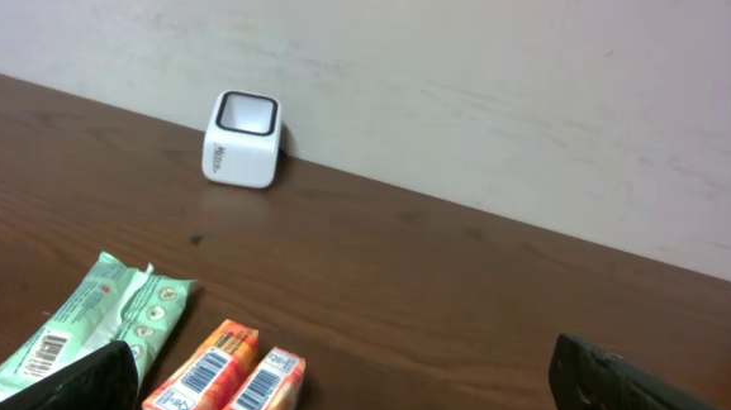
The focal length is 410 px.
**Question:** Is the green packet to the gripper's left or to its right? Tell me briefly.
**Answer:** Left, no doubt.

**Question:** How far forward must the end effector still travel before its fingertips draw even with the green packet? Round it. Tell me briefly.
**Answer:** About 16 centimeters, forward only.

